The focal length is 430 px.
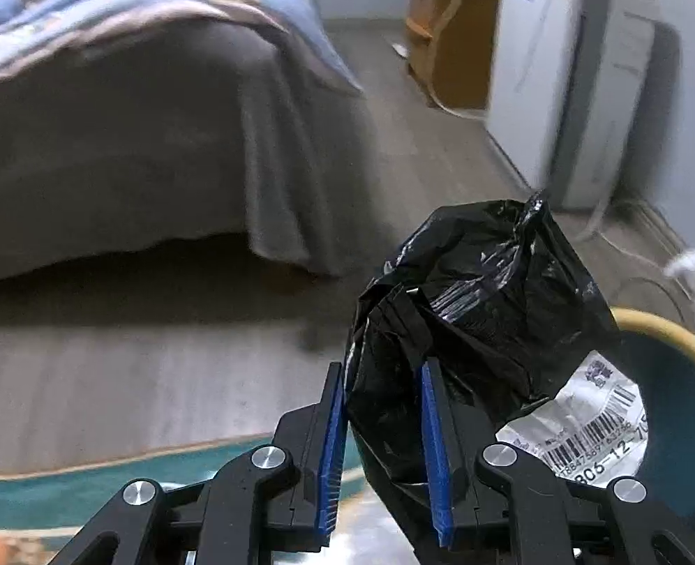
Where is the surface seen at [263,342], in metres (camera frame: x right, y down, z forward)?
(-0.140, 0.099, 0.701)

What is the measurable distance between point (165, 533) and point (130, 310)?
2.578 ft

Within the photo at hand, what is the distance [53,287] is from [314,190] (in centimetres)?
64.5

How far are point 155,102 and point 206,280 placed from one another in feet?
1.22

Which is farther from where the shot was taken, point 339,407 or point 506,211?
point 506,211

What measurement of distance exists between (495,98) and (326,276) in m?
0.72

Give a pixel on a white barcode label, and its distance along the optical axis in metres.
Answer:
(595, 425), 0.124 metres

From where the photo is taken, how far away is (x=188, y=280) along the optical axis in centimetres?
80.8

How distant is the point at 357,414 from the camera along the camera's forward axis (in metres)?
0.12

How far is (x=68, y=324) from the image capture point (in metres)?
0.73

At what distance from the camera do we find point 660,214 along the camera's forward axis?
2.645 ft

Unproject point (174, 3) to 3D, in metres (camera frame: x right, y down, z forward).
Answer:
(-0.255, -0.388, 0.479)

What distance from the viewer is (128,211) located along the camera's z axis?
0.63 metres

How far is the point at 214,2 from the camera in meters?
0.49

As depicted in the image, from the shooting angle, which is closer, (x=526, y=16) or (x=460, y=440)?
(x=460, y=440)

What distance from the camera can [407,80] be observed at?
66.33 inches

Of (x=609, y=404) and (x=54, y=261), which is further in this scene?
(x=54, y=261)

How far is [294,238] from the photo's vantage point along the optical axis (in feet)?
2.06

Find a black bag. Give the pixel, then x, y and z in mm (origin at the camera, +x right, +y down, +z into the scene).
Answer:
(483,325), at (44, 14, 134)
